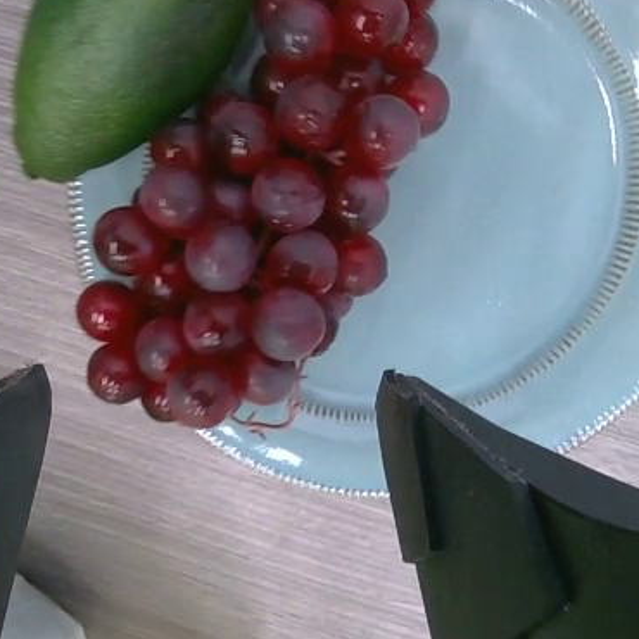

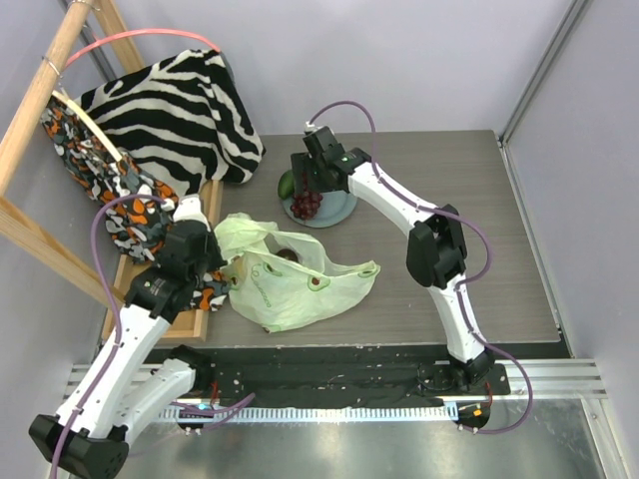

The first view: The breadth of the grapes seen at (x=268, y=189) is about 21 millimeters.
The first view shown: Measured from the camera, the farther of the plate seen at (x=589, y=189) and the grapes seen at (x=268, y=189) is the plate.
